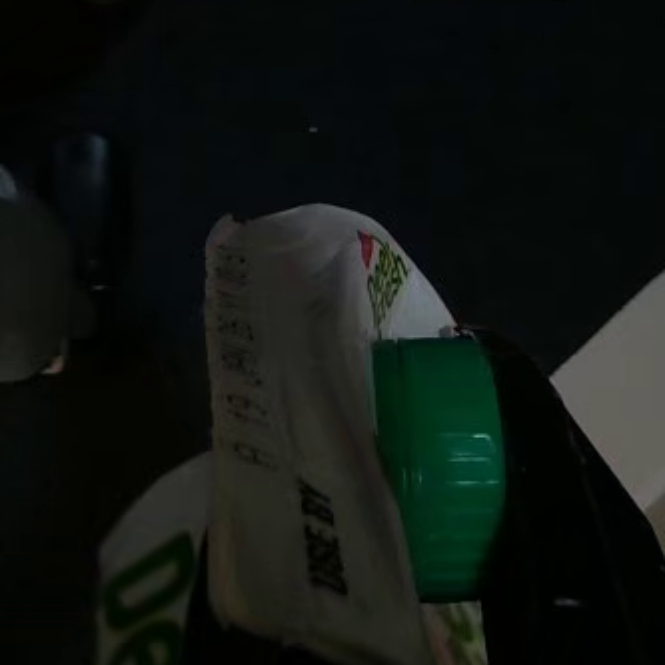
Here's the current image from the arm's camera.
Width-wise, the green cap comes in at 1.1 cm.
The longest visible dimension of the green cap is 2.4 cm.
